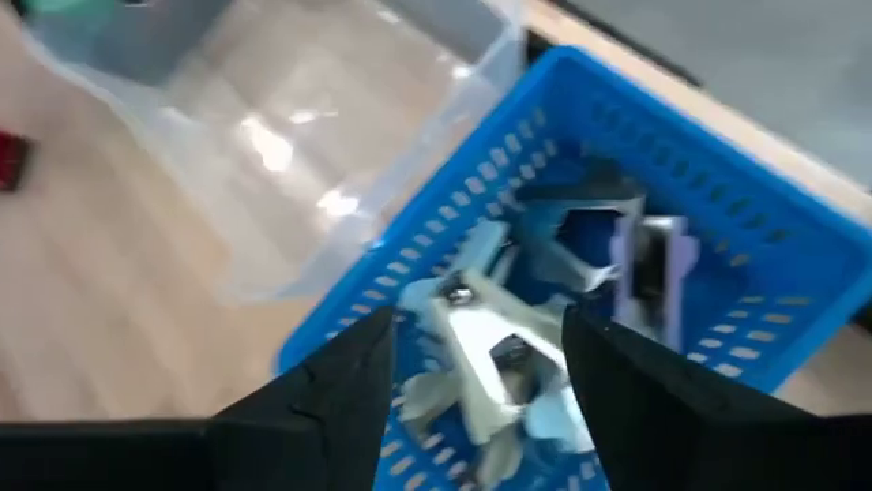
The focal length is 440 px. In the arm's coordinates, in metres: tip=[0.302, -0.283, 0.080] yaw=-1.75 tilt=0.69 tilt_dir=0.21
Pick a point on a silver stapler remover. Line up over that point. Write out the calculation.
Silver stapler remover: pixel (480, 340)
Going straight down, the gripper lands at: (514, 333)
Error right in the picture ≈ -0.011 m
Error up in the picture ≈ -0.003 m
Picture right, in the arm's axes = (cos(yaw), sin(yaw)) = (cos(-1.75), sin(-1.75)) = (-0.178, -0.984)
Picture up, in the arm's axes = (-sin(yaw), cos(yaw)) = (0.984, -0.178)
Move = error right × picture right + error up × picture up = -0.011 × (-0.178, -0.984) + (-0.003) × (0.984, -0.178) = (-0.001, 0.011) m
Goal = tip + move = (0.302, -0.283) + (-0.001, 0.011) = (0.301, -0.272) m
Distance to move = √((-0.001)² + 0.011²) = 0.011 m
Lined up already (within 0.02 m)? 0.011 < 0.02, so yes
